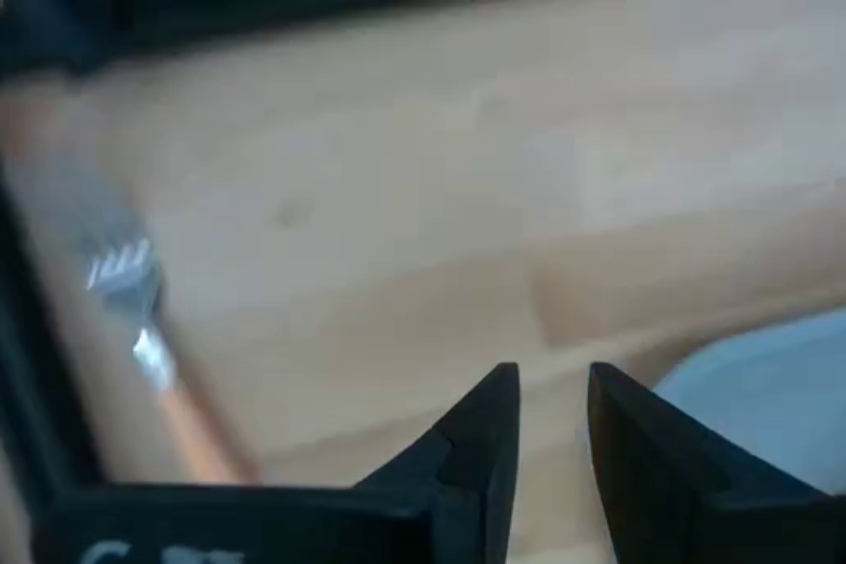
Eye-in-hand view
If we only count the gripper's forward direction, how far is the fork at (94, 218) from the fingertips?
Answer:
100 millimetres along the approach axis.
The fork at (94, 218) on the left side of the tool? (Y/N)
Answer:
Y
